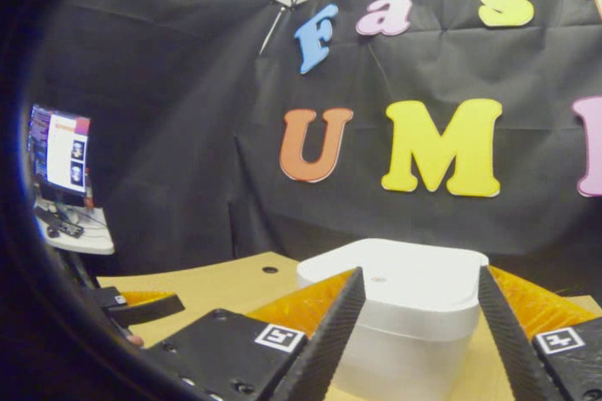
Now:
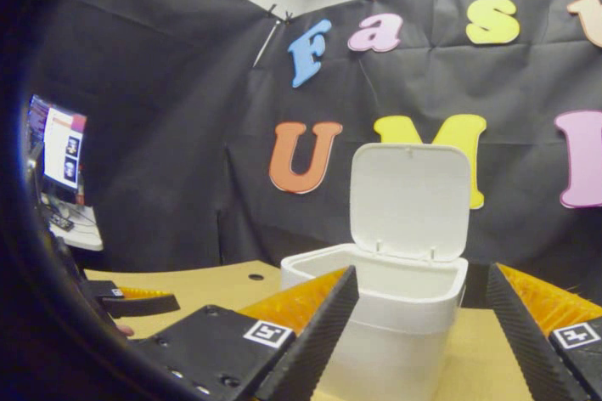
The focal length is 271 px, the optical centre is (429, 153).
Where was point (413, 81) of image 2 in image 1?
[424, 65]
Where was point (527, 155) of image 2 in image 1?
[544, 140]
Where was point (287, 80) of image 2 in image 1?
[295, 67]
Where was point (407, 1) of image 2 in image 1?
out of view
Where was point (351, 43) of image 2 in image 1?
[360, 27]
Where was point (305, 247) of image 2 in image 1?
[318, 239]
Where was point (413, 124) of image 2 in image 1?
[426, 109]
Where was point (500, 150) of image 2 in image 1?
[516, 136]
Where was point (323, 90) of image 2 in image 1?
[332, 76]
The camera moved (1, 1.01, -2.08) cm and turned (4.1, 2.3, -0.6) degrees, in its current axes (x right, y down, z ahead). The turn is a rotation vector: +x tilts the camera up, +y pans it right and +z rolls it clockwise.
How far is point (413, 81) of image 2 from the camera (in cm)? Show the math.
Same point in image 1: (424, 65)
Lens distortion: too large to triangulate
Depth by eye ≈ 86.7 cm
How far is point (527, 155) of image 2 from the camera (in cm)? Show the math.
Same point in image 1: (544, 140)
Lens distortion: too large to triangulate
Depth by eye ≈ 70.9 cm
